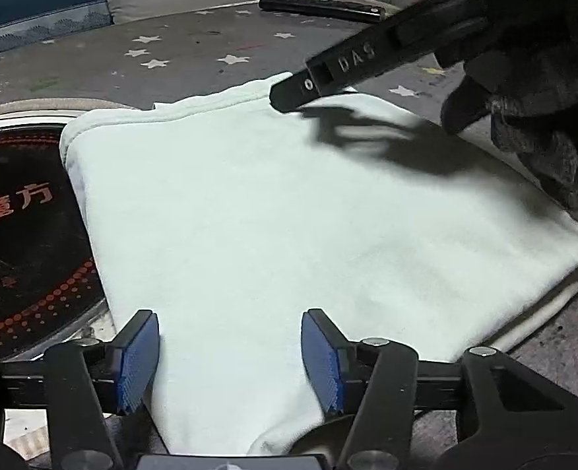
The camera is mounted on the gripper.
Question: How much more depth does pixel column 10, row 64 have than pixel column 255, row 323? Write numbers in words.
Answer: twenty-six centimetres

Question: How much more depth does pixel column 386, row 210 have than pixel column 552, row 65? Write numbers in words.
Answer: five centimetres

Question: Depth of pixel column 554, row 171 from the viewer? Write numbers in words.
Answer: eighteen centimetres

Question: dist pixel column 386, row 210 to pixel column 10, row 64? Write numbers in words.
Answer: forty-three centimetres

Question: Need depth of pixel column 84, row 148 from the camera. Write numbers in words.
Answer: twenty-three centimetres

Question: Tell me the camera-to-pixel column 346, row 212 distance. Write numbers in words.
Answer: twenty-one centimetres

